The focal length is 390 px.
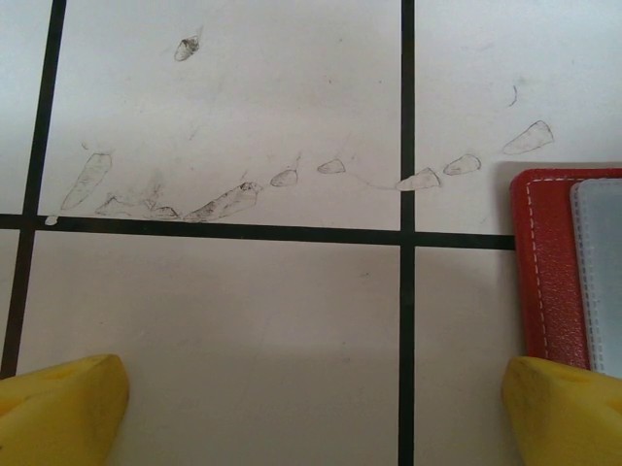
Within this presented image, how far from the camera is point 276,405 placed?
3.77 inches

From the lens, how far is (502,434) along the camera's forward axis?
96mm

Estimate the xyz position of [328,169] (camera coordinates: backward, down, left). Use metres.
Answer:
(-0.104, -0.018, -0.005)

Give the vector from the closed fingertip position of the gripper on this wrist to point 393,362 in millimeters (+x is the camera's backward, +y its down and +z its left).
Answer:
(-4, -2, -20)

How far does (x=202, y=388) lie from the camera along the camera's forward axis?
0.314ft

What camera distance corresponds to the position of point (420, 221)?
0.103 metres

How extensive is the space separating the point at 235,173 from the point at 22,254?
0.059 m

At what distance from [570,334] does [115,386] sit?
0.112 metres

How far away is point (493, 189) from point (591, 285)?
34 millimetres

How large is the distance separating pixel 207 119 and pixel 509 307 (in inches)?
3.75

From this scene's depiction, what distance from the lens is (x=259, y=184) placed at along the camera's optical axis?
0.103m

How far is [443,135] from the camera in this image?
0.349ft

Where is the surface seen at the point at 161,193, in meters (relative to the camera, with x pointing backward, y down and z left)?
(-0.102, -0.011, 0.039)

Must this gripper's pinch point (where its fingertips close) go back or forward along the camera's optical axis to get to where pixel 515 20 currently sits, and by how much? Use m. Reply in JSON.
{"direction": "forward", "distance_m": 0.018}

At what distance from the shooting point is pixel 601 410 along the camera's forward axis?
0.066 meters

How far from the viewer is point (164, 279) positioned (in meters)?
0.099

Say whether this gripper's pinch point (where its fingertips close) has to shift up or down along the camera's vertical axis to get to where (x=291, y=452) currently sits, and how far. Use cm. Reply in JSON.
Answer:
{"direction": "down", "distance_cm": 2.0}

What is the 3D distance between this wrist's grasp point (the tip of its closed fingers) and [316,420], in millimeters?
12

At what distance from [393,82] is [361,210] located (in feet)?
0.125

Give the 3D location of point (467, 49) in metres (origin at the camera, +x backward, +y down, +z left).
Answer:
(-0.110, -0.054, -0.046)

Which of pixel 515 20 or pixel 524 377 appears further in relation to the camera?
pixel 515 20

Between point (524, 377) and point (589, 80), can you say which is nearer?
point (524, 377)

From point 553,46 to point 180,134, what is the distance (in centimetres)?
11.0

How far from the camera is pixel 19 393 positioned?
7.2 cm
